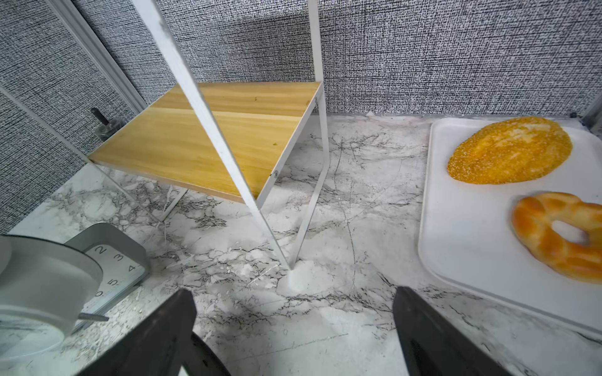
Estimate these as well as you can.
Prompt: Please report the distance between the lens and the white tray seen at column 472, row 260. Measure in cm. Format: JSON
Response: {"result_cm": 26.9}

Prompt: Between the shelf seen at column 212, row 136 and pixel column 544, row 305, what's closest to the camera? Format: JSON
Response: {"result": "shelf seen at column 212, row 136"}

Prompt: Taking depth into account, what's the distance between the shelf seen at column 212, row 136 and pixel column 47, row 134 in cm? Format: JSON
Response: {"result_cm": 79.8}

